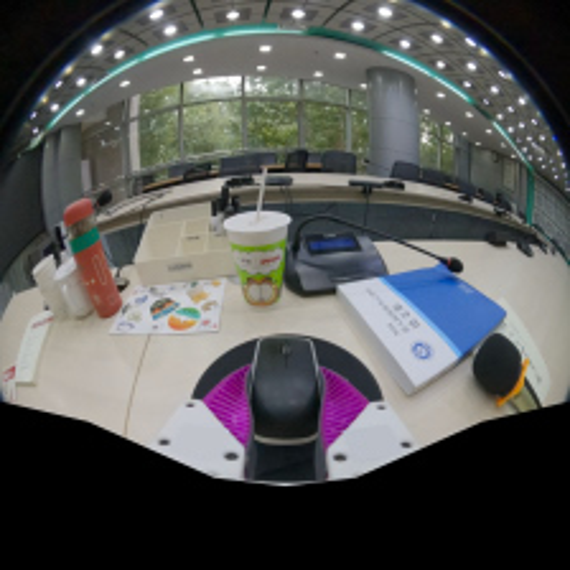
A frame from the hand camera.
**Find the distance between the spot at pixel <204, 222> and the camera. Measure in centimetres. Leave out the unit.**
44.1

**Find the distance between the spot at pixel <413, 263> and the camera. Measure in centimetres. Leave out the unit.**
47.7

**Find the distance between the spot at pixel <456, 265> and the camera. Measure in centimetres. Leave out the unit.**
35.3

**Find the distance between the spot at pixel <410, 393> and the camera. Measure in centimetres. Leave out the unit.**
19.9

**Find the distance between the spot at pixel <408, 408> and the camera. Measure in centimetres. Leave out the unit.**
19.2

